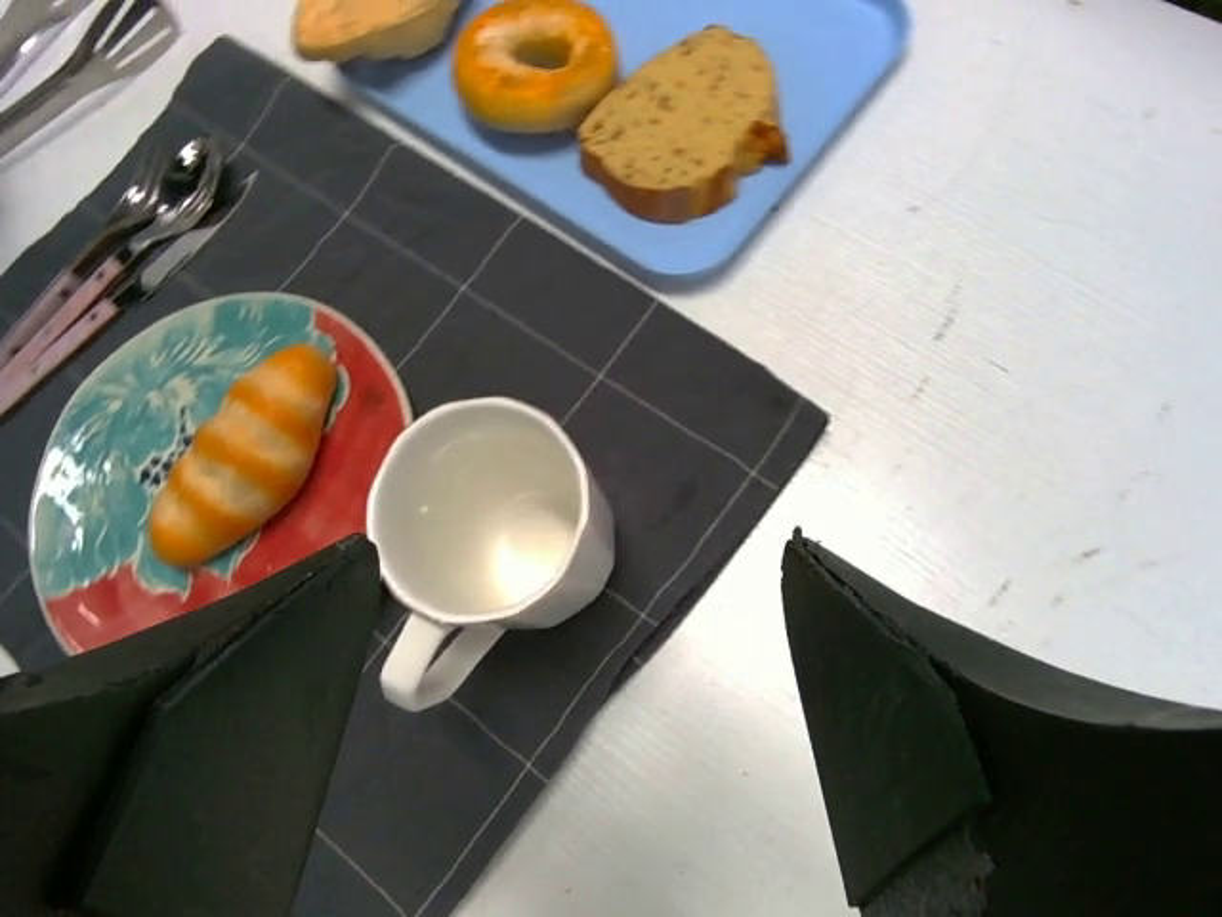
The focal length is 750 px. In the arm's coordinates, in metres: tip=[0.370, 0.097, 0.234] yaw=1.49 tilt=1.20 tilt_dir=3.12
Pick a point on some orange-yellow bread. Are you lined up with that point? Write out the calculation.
Orange-yellow bread: at (249, 459)
Spot straight below the gripper: (663, 643)
Error right in the image ≈ -0.199 m
Error up in the image ≈ 0.084 m
Image right, in the arm's axes = (cos(yaw), sin(yaw)) = (cos(1.49), sin(1.49)) = (0.081, 0.997)
Image up, in the arm's axes = (-sin(yaw), cos(yaw)) = (-0.997, 0.081)
Move = error right · image right + error up · image up = -0.199 · (0.081, 0.997) + 0.084 · (-0.997, 0.081) = (-0.100, -0.192) m
Goal = tip + move = (0.370, 0.097) + (-0.100, -0.192) = (0.270, -0.095) m
Distance to move = √((-0.100)² + (-0.192)²) = 0.216 m
Lined up (within 0.02 m)? 0.216 ≥ 0.02, so no
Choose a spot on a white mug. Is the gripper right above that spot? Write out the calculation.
White mug: at (489, 526)
Spot straight below the gripper: (663, 643)
Error right in the image ≈ -0.077 m
Error up in the image ≈ 0.050 m
Image right, in the arm's axes = (cos(yaw), sin(yaw)) = (cos(1.49), sin(1.49)) = (0.081, 0.997)
Image up, in the arm's axes = (-sin(yaw), cos(yaw)) = (-0.997, 0.081)
Move = error right · image right + error up · image up = -0.077 · (0.081, 0.997) + 0.050 · (-0.997, 0.081) = (-0.056, -0.073) m
Goal = tip + move = (0.370, 0.097) + (-0.056, -0.073) = (0.314, 0.024) m
Distance to move = √((-0.056)² + (-0.073)²) = 0.092 m
Lined up (within 0.02 m)? 0.092 ≥ 0.02, so no
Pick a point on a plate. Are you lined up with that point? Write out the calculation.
Plate: at (128, 421)
Spot straight below the gripper: (663, 643)
Error right in the image ≈ -0.298 m
Error up in the image ≈ 0.119 m
Image right, in the arm's axes = (cos(yaw), sin(yaw)) = (cos(1.49), sin(1.49)) = (0.081, 0.997)
Image up, in the arm's axes = (-sin(yaw), cos(yaw)) = (-0.997, 0.081)
Move = error right · image right + error up · image up = -0.298 · (0.081, 0.997) + 0.119 · (-0.997, 0.081) = (-0.143, -0.287) m
Goal = tip + move = (0.370, 0.097) + (-0.143, -0.287) = (0.227, -0.190) m
Distance to move = √((-0.143)² + (-0.287)²) = 0.321 m
Lined up (within 0.02 m)? 0.321 ≥ 0.02, so no
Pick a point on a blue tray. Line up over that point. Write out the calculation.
Blue tray: at (833, 48)
Spot straight below the gripper: (663, 643)
Error right in the image ≈ 0.103 m
Error up in the image ≈ 0.331 m
Image right, in the arm's axes = (cos(yaw), sin(yaw)) = (cos(1.49), sin(1.49)) = (0.081, 0.997)
Image up, in the arm's axes = (-sin(yaw), cos(yaw)) = (-0.997, 0.081)
Move = error right · image right + error up · image up = 0.103 · (0.081, 0.997) + 0.331 · (-0.997, 0.081) = (-0.322, 0.130) m
Goal = tip + move = (0.370, 0.097) + (-0.322, 0.130) = (0.048, 0.227) m
Distance to move = √((-0.322)² + 0.130²) = 0.347 m
Lined up to begin with (within 0.02 m)? 0.347 ≥ 0.02, so no
